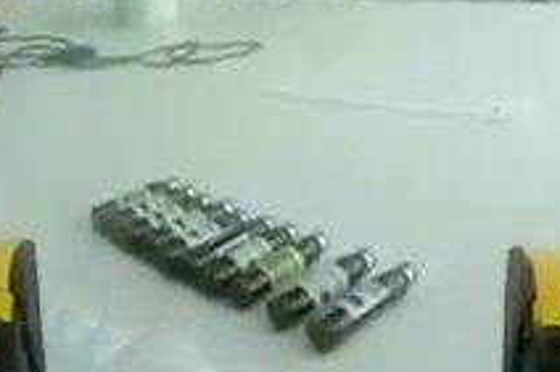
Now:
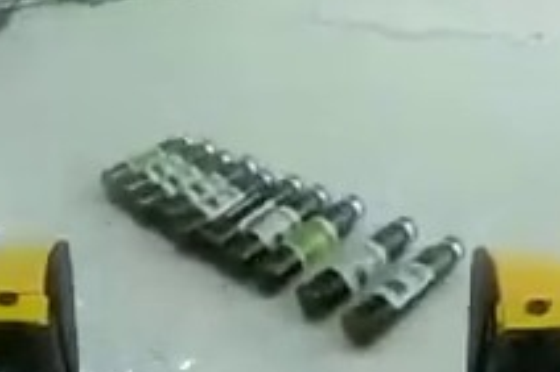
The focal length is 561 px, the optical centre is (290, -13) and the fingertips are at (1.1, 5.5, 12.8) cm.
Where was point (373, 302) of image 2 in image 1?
[335, 313]
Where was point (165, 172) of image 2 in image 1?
[150, 209]
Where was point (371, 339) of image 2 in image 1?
[331, 345]
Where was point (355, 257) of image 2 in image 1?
[319, 279]
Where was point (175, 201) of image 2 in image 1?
[160, 232]
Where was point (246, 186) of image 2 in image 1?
[224, 222]
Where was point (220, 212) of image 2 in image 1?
[200, 241]
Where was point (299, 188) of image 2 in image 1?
[271, 225]
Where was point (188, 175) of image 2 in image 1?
[172, 211]
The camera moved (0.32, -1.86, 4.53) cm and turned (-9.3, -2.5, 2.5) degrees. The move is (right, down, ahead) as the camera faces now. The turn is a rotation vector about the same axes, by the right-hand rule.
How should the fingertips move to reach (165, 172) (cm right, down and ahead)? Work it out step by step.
In image 1: (150, 209)
Lens distortion: too large to triangulate
Estimated depth ≈ 31.5 cm
Right of the camera ≈ -7.4 cm
Down from the camera ≈ 11.1 cm
From the fingertips = (right, down, depth) - fingertips = (-7.4, 11.1, 31.5) - (1.1, 5.5, 12.8) = (-8.5, 5.6, 18.7) cm
Between the fingers? no
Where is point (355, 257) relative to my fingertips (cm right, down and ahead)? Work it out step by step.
In image 1: (319, 279)
Lens distortion: too large to triangulate
Estimated depth ≈ 23.5 cm
Right of the camera ≈ 3.0 cm
Down from the camera ≈ 12.4 cm
From the fingertips = (right, down, depth) - fingertips = (3.0, 12.4, 23.5) - (1.1, 5.5, 12.8) = (1.9, 6.9, 10.7) cm
Between the fingers? no
